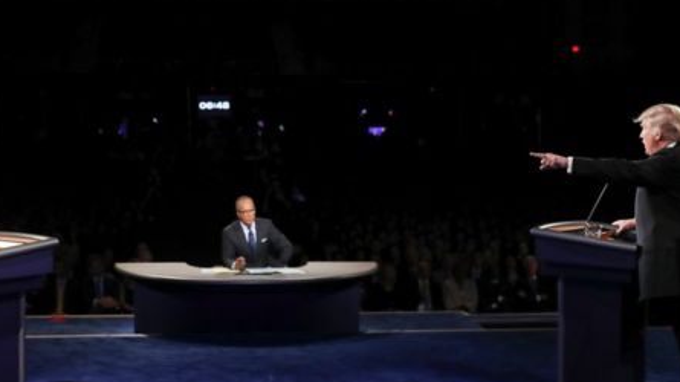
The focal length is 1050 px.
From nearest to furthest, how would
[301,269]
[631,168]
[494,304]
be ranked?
1. [631,168]
2. [301,269]
3. [494,304]

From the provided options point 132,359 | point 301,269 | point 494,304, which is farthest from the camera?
point 494,304

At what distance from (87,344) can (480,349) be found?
7.67ft

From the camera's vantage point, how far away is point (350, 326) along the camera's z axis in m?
6.71

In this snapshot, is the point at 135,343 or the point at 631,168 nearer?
the point at 631,168

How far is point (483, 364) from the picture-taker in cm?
581

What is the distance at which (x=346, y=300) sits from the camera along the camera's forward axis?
6672mm

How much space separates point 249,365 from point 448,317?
2.06 m

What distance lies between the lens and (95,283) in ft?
26.9

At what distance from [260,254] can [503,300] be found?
2058 mm

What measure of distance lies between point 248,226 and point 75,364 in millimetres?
1906

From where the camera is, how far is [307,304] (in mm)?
6607

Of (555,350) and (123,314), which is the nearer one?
(555,350)

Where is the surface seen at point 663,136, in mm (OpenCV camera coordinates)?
(1215, -203, 3995)

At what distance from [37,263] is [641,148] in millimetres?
13033

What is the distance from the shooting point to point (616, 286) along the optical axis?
4.04 m

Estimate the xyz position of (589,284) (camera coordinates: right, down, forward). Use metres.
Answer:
(0.96, 0.36, 4.09)

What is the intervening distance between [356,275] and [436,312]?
44.5 inches

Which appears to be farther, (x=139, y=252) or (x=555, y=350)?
(x=139, y=252)

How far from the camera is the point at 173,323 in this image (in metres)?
6.54

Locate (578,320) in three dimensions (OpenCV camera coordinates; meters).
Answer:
(0.93, 0.51, 4.13)

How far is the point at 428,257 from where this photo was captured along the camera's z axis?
9094mm

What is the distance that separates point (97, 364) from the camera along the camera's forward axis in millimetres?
5665
